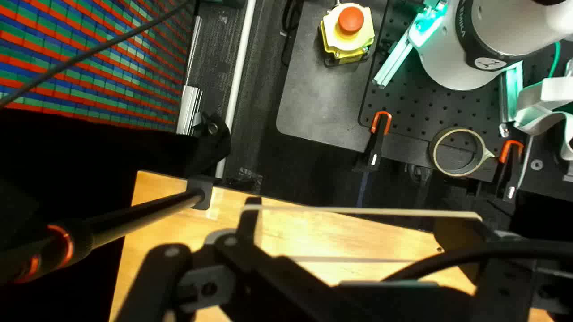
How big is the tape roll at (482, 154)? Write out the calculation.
Real size ≈ 8.8 cm
Edges: (442, 130), (473, 172)
Size in the image = √((473 - 442)² + (172 - 130)²) = 52 px
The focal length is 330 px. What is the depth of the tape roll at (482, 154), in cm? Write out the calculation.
Depth = focal length × real size / size in the image = 330 × 8.8 / 52 = 55.8 cm
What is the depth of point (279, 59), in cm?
141.9
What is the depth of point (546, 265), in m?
0.112
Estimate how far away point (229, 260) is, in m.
0.105
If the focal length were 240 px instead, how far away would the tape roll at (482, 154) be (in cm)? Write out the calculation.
Depth = focal length × real size / size in the image = 240 × 8.8 / 52 = 40.6 cm
